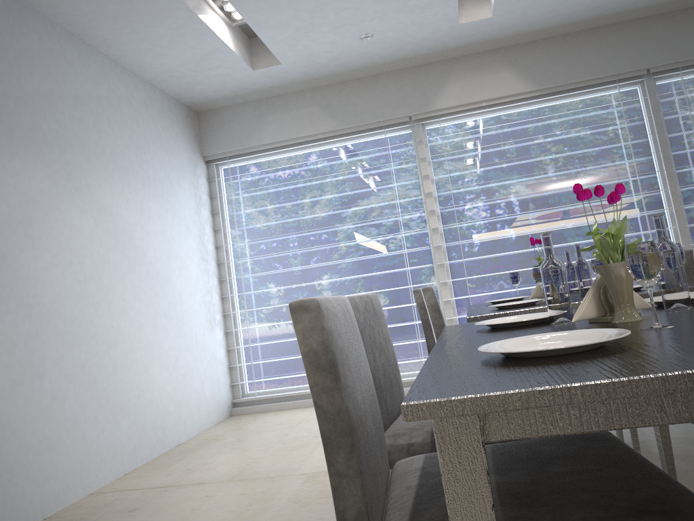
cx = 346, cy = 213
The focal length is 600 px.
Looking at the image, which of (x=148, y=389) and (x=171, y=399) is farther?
(x=171, y=399)

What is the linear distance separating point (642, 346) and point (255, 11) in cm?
321

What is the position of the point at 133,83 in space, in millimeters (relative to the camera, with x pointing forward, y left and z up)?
(4097, 1457, 889)

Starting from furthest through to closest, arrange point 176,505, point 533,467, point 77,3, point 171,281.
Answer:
point 171,281, point 77,3, point 176,505, point 533,467

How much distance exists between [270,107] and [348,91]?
664mm

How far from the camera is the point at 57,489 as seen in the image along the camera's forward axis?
108 inches

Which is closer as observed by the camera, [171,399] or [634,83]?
[171,399]

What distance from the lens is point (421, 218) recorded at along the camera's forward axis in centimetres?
477

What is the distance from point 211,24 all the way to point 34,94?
1.12m

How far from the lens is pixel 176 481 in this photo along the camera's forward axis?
2.95m

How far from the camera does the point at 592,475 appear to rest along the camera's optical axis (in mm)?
831

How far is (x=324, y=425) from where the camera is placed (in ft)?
2.51

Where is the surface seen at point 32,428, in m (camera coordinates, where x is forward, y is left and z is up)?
(2.67, 1.40, -0.96)

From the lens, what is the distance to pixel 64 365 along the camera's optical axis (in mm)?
2942

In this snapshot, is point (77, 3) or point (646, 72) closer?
point (77, 3)

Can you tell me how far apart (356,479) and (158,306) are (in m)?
3.42

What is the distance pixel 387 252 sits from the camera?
189 inches

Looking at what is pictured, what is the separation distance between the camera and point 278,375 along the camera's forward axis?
15.9 ft

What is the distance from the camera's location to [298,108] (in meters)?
4.90

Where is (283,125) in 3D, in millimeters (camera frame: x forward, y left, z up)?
(4913, 520, 716)

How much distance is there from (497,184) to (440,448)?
4205 mm

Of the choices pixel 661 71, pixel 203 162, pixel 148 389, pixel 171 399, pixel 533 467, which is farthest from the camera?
pixel 203 162

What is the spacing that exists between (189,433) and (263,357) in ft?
3.24
